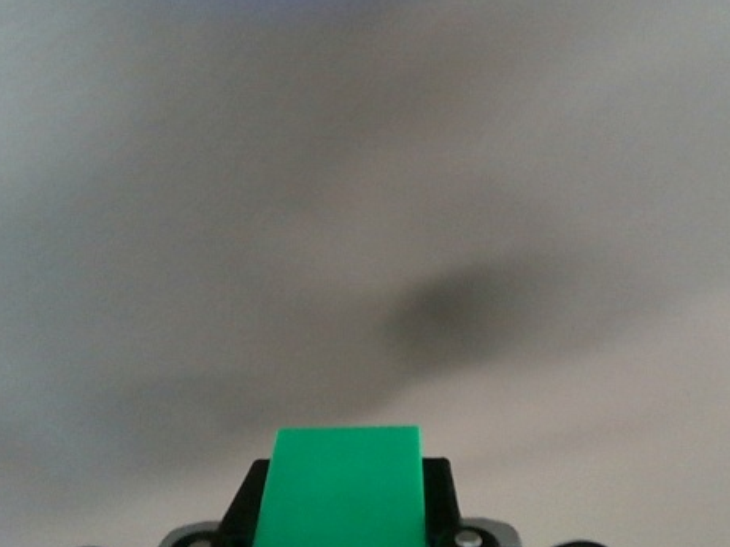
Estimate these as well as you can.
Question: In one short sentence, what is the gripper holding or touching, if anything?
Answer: The gripper appears to be holding a green block.

Question: For this photo, is the surface at (503, 65) or the surface at (576, 497) closer to the camera?
Answer: The surface at (503, 65)

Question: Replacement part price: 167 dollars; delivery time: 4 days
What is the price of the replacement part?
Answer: 167 dollars

Question: camera to the green cube at (346, 514) distance pls
A rough figure will do.
Answer: Approx. 126 mm

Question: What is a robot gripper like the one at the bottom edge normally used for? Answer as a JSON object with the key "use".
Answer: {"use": "grasping and moving objects"}

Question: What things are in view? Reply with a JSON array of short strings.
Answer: ["green block", "black gripper parts", "plain greyish surface"]

